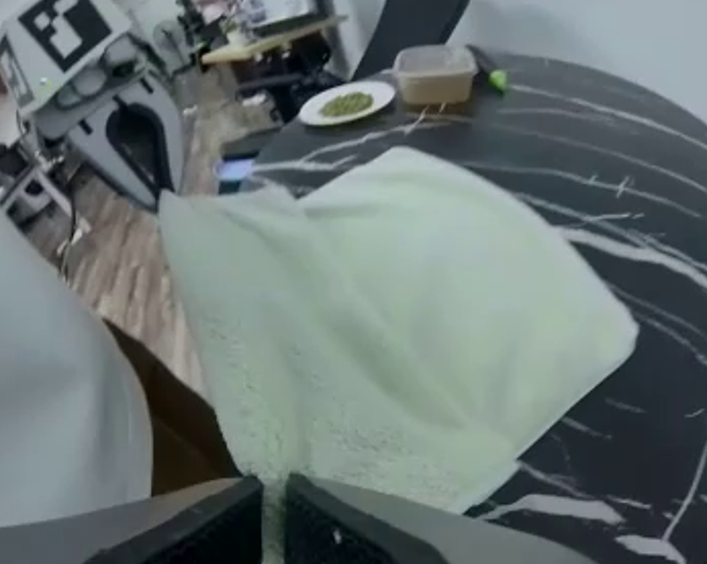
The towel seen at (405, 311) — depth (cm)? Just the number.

23.2

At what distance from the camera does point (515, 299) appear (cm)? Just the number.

22.7

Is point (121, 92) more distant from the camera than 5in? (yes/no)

Yes.

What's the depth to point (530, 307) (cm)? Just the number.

22.2

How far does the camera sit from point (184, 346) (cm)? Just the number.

110.7

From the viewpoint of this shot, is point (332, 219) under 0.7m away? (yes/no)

Yes.

